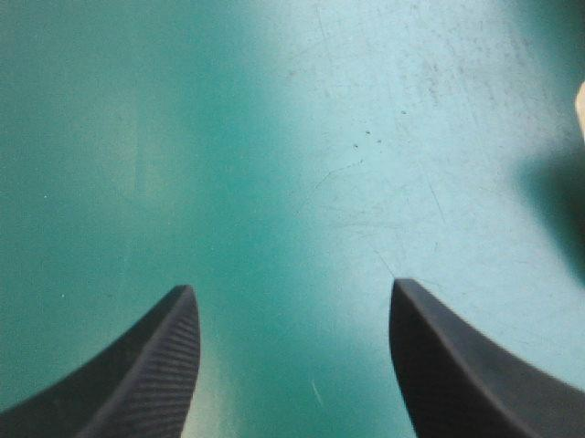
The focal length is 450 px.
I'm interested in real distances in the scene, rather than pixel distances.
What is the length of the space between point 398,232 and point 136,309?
18.3cm

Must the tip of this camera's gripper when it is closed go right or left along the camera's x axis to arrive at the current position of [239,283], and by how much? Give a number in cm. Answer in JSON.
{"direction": "left", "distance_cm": 3.5}

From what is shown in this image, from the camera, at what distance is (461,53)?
1.105 ft

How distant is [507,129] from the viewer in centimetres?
31.2

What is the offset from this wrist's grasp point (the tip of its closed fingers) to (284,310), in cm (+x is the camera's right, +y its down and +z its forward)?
(-0.4, 4.3, 17.2)

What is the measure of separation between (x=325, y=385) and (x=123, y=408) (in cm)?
22.4

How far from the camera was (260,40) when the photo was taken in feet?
1.203

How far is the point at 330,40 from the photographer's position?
1.172 ft

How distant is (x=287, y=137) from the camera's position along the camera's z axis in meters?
0.334

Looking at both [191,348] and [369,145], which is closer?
[191,348]

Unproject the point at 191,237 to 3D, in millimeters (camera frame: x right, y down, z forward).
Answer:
(-68, 29, 318)

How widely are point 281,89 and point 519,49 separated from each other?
0.175 metres

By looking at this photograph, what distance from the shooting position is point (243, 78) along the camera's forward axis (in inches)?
14.05

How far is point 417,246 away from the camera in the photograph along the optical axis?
0.294 meters

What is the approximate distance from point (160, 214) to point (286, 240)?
0.095 m

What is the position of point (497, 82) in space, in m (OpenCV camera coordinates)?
(0.149, -0.081, 0.325)

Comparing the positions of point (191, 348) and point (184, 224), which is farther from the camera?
point (184, 224)

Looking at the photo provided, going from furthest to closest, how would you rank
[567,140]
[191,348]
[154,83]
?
1. [154,83]
2. [567,140]
3. [191,348]

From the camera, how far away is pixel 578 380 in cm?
25.7

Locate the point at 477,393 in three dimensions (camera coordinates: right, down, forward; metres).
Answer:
(0.028, 0.030, 0.069)

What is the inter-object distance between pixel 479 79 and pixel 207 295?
0.244 meters

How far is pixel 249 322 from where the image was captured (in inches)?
11.52

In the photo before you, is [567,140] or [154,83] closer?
[567,140]

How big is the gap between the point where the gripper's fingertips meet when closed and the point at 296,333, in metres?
0.175

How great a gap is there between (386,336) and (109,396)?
232 millimetres

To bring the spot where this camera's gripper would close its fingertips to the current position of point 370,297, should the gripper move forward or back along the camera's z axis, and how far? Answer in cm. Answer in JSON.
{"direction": "forward", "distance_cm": 16.8}

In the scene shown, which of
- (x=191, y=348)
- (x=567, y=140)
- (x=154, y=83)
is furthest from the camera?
(x=154, y=83)
